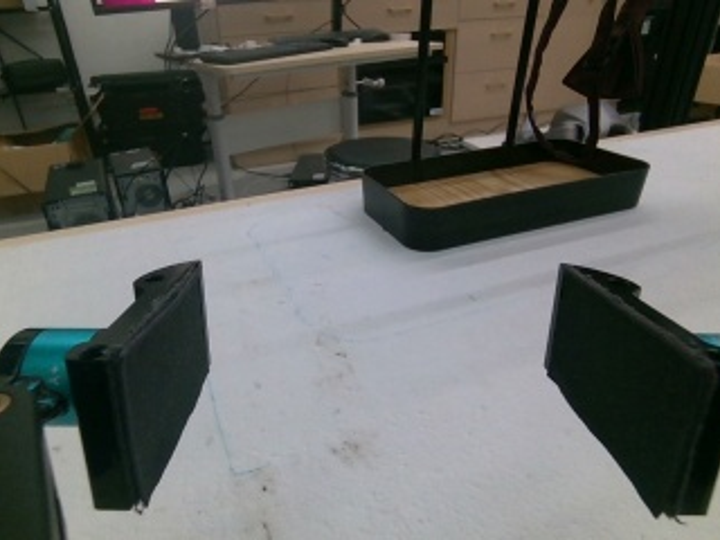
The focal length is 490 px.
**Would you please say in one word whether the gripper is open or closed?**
Open

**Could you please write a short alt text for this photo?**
A robot gripper with two black jaws faces a dark-rimmed tray on a white table in a cluttered workroom.

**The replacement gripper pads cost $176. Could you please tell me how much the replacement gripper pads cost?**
They cost $176.

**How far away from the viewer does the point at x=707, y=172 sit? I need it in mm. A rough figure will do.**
around 465mm

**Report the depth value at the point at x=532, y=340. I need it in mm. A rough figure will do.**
around 249mm

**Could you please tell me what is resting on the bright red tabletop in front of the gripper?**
The tabletop is actually white, and a dark-rimmed tray with a wood-look base rests on it.

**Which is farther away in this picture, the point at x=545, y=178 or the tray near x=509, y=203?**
the point at x=545, y=178

